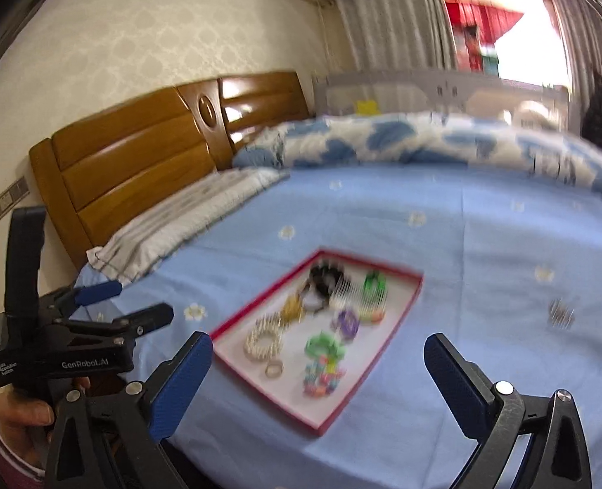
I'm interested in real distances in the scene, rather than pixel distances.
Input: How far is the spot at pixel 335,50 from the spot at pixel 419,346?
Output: Close to 265.4 cm.
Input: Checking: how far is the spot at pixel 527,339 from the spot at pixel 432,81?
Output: I get 161.8 cm.
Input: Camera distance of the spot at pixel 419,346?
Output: Around 28.9 cm.
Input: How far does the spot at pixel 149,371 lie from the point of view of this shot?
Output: Roughly 32.2 cm.
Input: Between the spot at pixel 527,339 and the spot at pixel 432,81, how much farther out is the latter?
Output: Depth difference is 98.3 cm.
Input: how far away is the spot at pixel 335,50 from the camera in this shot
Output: 196.0 cm.
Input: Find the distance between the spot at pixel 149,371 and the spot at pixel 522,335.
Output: I'd say 57.5 cm.
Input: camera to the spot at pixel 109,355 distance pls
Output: Its depth is about 11.6 cm.
